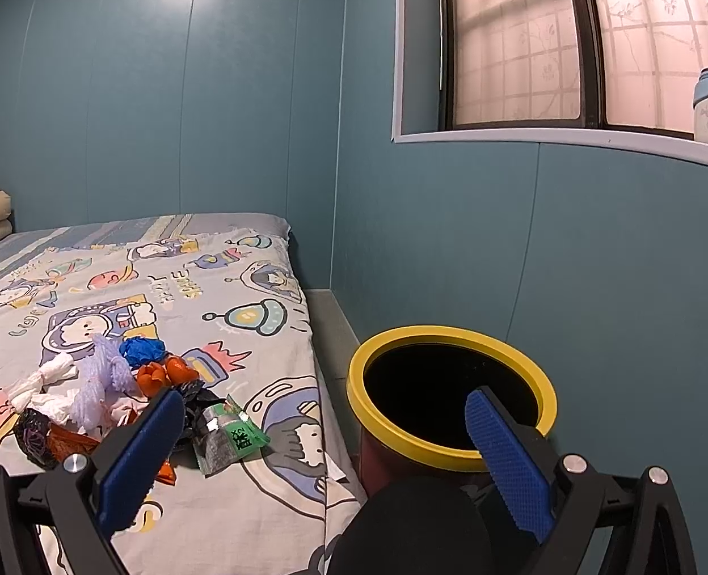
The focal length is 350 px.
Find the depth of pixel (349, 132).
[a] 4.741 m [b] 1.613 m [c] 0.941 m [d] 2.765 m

[b]

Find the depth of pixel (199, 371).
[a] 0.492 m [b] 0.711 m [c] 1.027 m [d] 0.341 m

[a]

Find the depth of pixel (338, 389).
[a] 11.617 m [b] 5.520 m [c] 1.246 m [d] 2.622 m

[c]

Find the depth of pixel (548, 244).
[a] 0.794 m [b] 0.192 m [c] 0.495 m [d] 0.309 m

[c]

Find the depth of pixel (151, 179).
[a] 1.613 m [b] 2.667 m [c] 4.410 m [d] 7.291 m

[a]

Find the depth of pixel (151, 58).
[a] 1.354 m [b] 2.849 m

[a]

